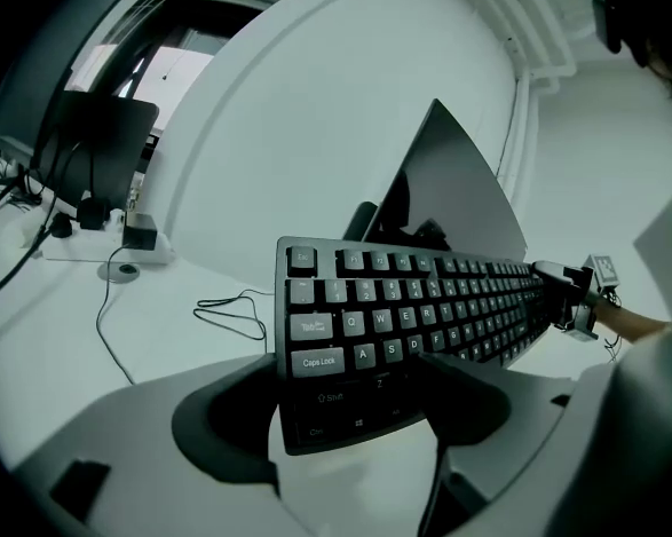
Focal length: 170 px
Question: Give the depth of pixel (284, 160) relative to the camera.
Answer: Estimated at 0.353 meters.

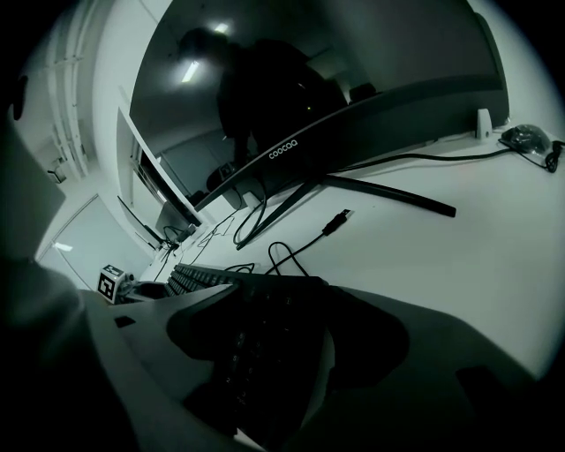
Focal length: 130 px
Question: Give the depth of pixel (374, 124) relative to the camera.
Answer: Estimated at 0.166 meters.

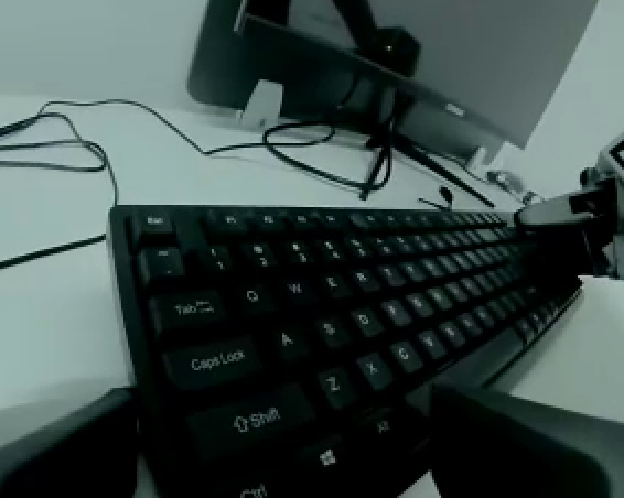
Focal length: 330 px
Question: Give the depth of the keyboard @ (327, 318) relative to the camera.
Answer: Estimated at 0.125 meters.

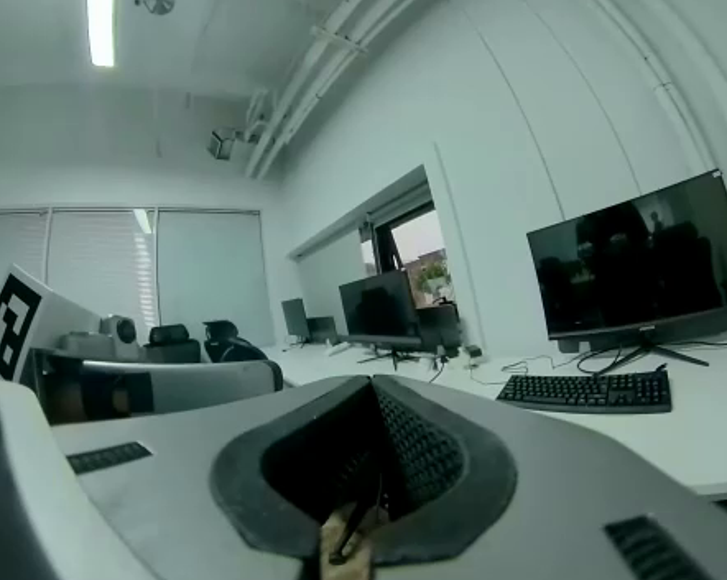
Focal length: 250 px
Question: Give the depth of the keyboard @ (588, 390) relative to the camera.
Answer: Estimated at 0.478 meters.

